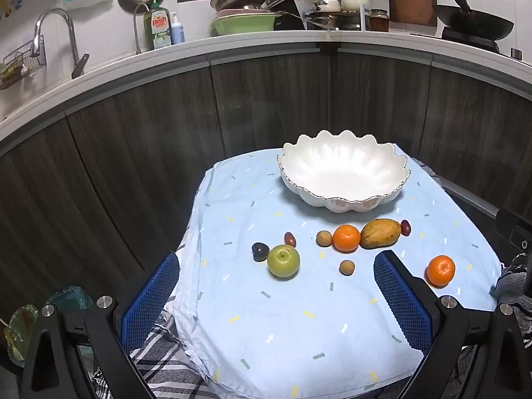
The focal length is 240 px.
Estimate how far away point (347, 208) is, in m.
0.402
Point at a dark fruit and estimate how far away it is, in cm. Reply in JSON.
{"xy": [260, 250], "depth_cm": 36.6}
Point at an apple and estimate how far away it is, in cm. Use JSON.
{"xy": [284, 260], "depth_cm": 32.5}
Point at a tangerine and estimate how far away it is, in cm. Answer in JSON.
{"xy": [347, 238], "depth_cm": 36.0}
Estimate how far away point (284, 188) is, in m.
0.529
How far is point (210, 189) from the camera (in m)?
0.540
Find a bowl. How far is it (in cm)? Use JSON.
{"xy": [342, 173], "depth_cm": 56.1}
